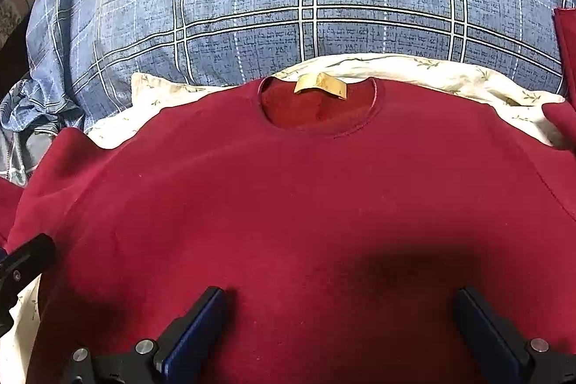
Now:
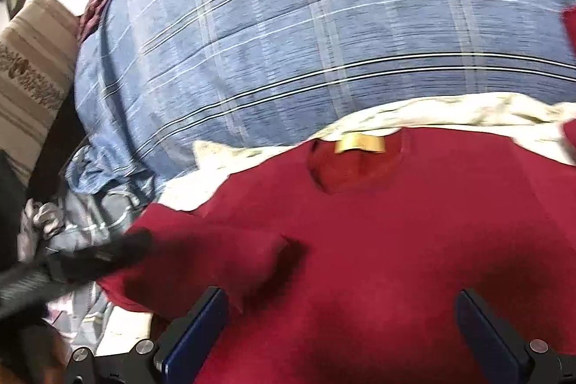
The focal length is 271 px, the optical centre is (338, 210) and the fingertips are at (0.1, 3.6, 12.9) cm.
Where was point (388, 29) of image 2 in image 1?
out of view
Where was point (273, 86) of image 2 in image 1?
[234, 17]
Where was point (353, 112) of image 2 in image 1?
[318, 57]
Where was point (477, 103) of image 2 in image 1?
[456, 70]
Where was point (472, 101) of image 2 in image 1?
[451, 68]
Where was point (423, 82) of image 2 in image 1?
[402, 39]
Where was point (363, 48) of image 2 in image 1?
out of view
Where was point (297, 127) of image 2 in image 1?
[250, 66]
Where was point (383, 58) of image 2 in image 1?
[365, 6]
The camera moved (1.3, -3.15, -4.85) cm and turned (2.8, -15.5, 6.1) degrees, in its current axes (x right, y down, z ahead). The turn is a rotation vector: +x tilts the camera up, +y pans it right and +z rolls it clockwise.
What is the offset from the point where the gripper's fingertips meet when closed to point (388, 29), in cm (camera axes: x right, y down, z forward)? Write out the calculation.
In image 1: out of view, so can't triangulate
Depth ≈ 23.9 cm
Right of the camera ≈ 5.3 cm
Down from the camera ≈ -19.4 cm
Offset = (right, down, depth) - fingertips = (5.3, -19.4, 23.9) - (0.1, 3.6, 12.9) = (5.2, -23.0, 11.0) cm
If I closed now, would that point be between the fingertips? no
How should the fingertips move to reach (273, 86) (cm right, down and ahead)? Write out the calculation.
In image 1: (234, 17)
Lens distortion: too large to triangulate
Depth ≈ 29.7 cm
Right of the camera ≈ -8.0 cm
Down from the camera ≈ -15.1 cm
Offset = (right, down, depth) - fingertips = (-8.0, -15.1, 29.7) - (0.1, 3.6, 12.9) = (-8.1, -18.7, 16.8) cm
If I closed now, would that point be between the fingertips? no
